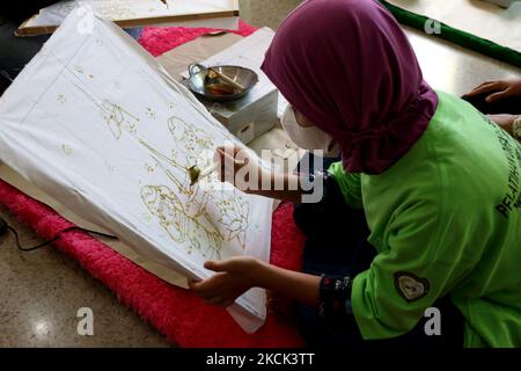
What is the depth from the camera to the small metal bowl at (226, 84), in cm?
122.6
